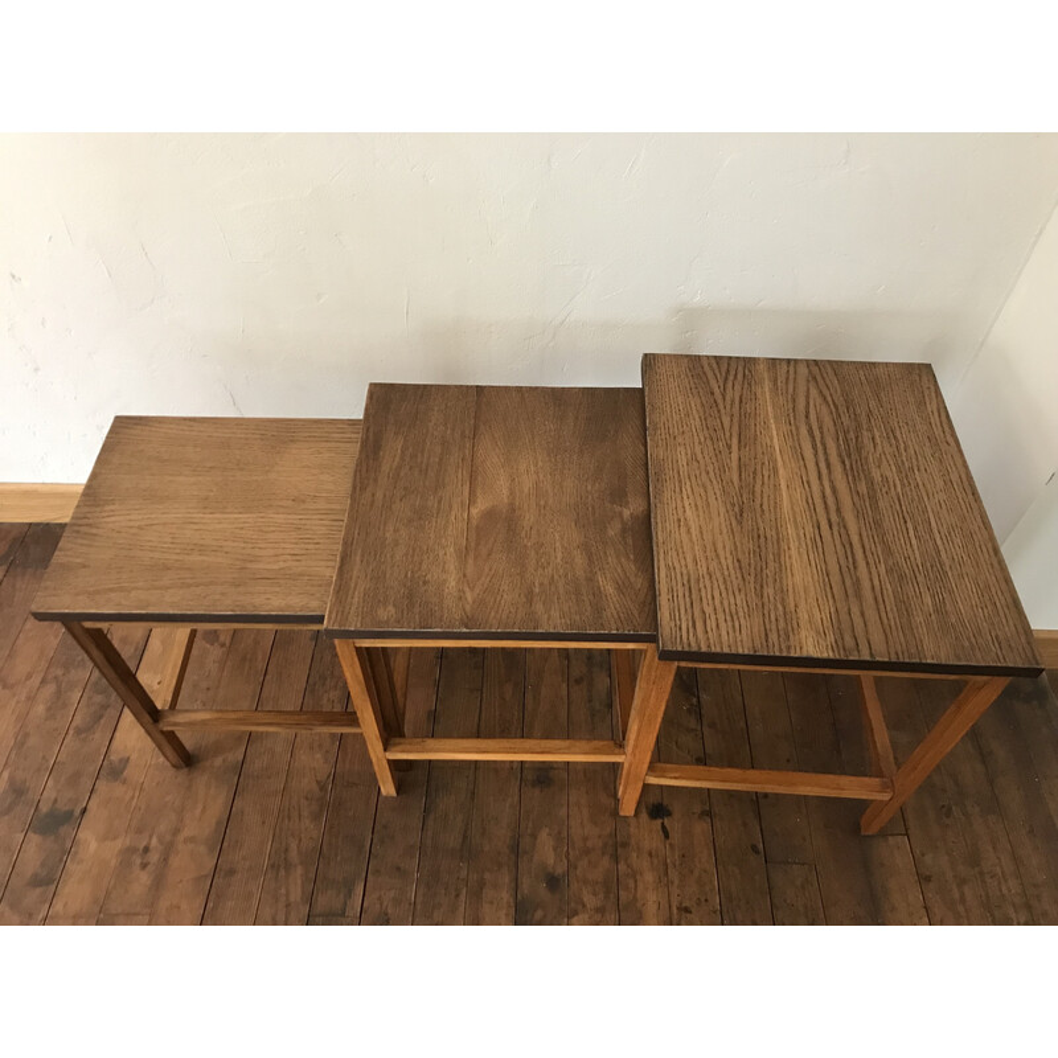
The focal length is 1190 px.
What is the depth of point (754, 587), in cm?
129.3
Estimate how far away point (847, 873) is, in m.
1.609
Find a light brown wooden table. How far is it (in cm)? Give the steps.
Pixel: (823, 553)
Endpoints: (728, 359), (926, 775)
Size in pixels = √((926 - 728)² + (775 - 359)²) = 461 px
True size ≈ 52.5 cm
Distance = focal length · true size / size in pixels = 1190 · 52.5 / 461 = 135.5 cm
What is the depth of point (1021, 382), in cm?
156.2
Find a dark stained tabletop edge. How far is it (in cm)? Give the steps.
Pixel: (851, 663)
Endpoints: (657, 655), (1041, 671)
Size in pixels = √((1041 - 657)² + (671 - 655)²) = 384 px
True size ≈ 40.4 cm
Distance = focal length · true size / size in pixels = 1190 · 40.4 / 384 = 125.2 cm
